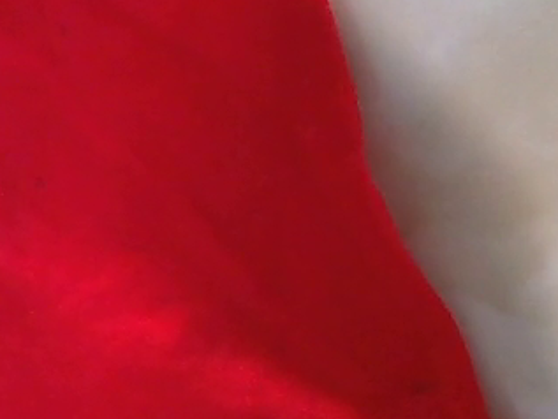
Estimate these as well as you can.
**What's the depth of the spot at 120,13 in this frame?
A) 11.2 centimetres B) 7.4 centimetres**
A

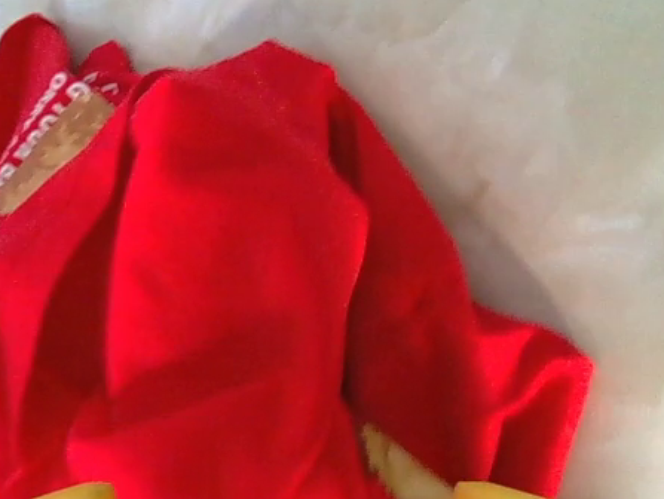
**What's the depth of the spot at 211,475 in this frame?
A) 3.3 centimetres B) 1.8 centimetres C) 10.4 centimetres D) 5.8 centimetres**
C

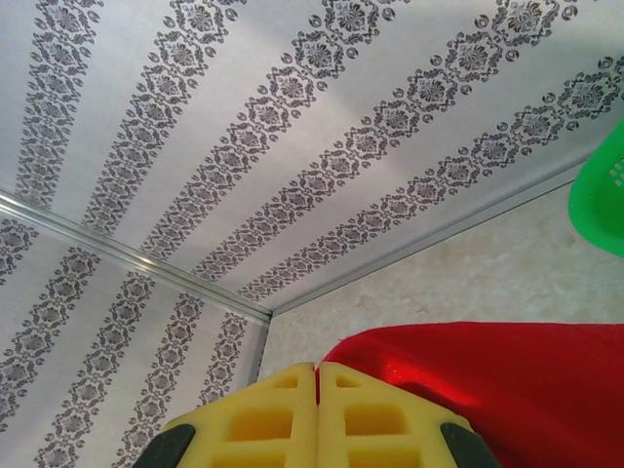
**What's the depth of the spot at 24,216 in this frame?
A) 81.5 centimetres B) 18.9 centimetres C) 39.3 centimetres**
A

